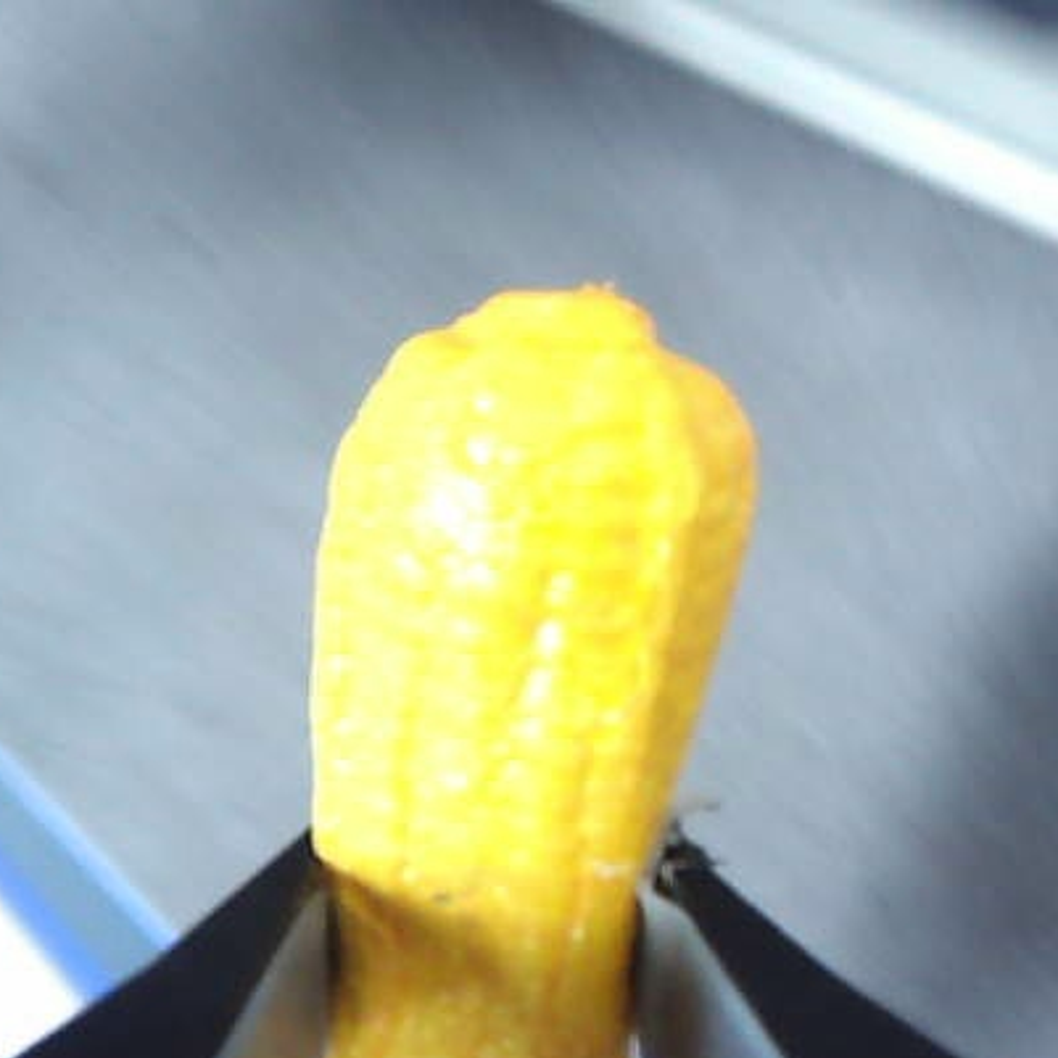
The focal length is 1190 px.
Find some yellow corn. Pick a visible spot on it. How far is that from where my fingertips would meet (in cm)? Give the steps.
Where the fingertips would meet: at (486, 858), depth ≈ 13.4 cm
Yellow corn: at (534, 539), depth ≈ 9.6 cm
Ahead = object depth − fingertip depth = 9.6 − 13.4 = -3.8 cm
Right of the fingertips ≈ 0.4 cm
Down from the fingertips ≈ -3.3 cm
Straight-line distance = √(ahead² + right² + down²) = √((-3.8)² + 0.4² + (-3.3)²) = 5.0 cm
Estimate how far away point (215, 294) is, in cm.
34.7
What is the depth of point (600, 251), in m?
0.314
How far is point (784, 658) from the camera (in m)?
0.280
